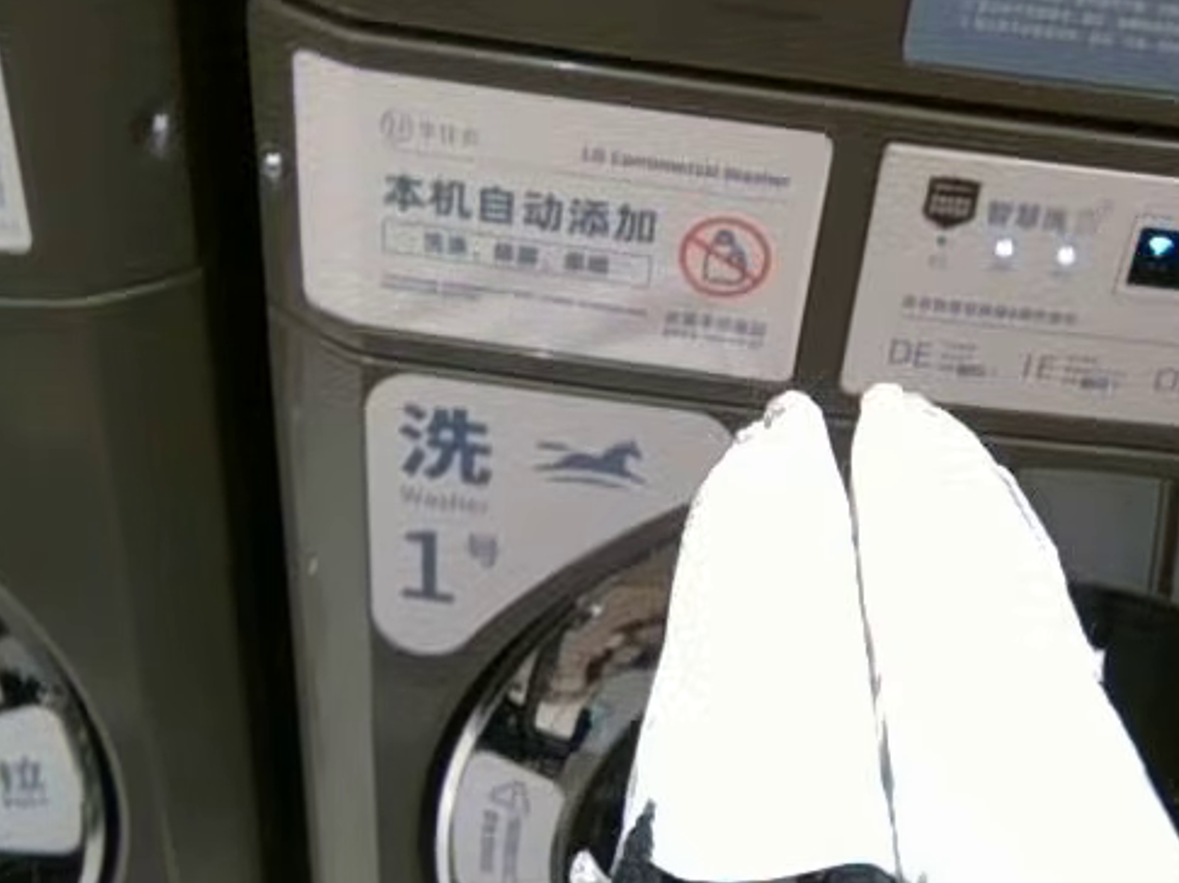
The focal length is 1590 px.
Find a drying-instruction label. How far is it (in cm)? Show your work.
Position in the image: (542, 224)
Edges: (299, 183), (811, 265)
Size in pixels = √((811 − 299)² + (265 − 183)²) = 519 px
Real size ≈ 18.9 cm
Depth = focal length × real size / size in pixels = 1590 × 18.9 / 519 = 57.9 cm
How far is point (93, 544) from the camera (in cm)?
70.0
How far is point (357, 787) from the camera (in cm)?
77.8
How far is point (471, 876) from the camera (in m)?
0.801
